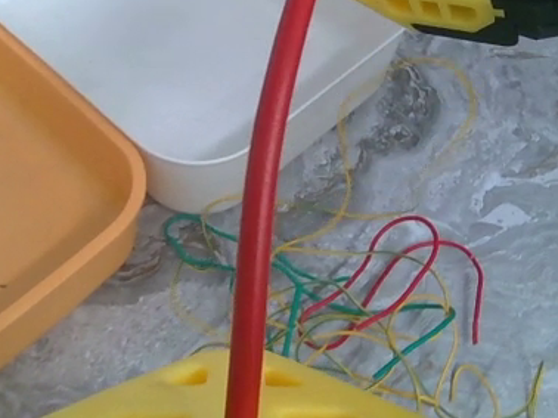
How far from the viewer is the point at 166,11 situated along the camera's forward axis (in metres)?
0.529

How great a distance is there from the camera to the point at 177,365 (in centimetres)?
8.4

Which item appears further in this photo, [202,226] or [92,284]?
[202,226]

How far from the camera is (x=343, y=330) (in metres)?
0.376

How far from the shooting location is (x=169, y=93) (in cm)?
46.8

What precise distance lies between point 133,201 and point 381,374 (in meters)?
0.180

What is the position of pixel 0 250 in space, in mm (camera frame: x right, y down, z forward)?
(-187, 28, 377)

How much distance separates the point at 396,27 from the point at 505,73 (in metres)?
0.140

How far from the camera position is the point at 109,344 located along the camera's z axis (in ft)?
1.164

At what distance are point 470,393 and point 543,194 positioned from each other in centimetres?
17.2

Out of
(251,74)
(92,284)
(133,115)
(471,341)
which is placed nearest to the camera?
(92,284)

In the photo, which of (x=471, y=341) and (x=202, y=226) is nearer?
(x=471, y=341)

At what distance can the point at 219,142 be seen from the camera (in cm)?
44.5

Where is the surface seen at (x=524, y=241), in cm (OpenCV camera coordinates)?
(17.2, 2.2, 42.5)

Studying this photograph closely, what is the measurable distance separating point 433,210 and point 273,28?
0.225m

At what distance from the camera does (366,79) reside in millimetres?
441

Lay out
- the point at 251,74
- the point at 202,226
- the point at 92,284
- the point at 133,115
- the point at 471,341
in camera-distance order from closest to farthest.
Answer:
the point at 92,284 → the point at 471,341 → the point at 202,226 → the point at 133,115 → the point at 251,74

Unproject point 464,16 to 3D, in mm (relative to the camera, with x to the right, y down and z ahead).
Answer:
(65, -67, 204)

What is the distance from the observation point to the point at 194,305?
14.77 inches

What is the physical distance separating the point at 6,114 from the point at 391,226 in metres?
0.308

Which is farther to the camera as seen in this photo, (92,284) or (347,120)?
(347,120)

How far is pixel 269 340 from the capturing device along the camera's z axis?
1.198ft

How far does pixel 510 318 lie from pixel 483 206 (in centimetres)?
8.7
